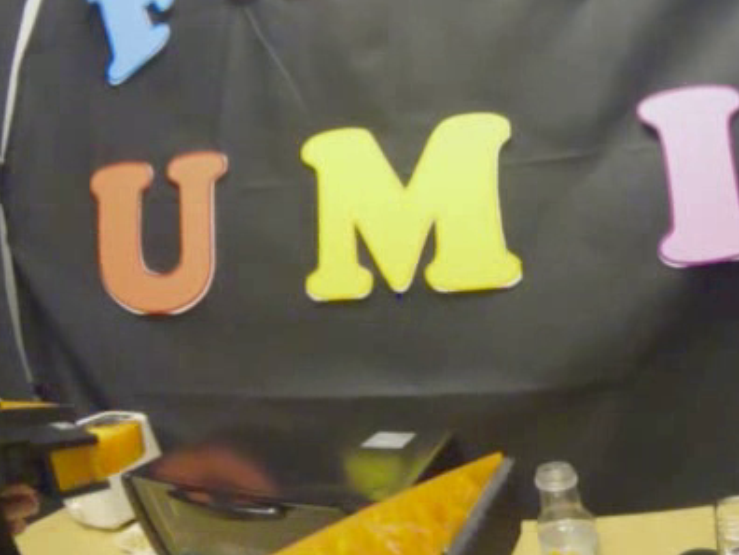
Question: how much behind the spot at (674, 359) is the spot at (215, 60)
Answer: 9.2 inches

Question: The spot at (674, 359) to the spot at (316, 47), how far?
Answer: 31.5 inches

Question: Along the viewing direction, how far away is the spot at (605, 150)?
Answer: 32.1 inches

Question: Tell me how far into the scene the spot at (221, 105) sits, measured from the camera.
Answer: 39.5 inches

Question: Estimate how far from the lens the spot at (316, 47) is.
Answer: 37.3 inches

Question: am i right that the spot at (361, 526) is further from camera than the spot at (247, 38)
Answer: No

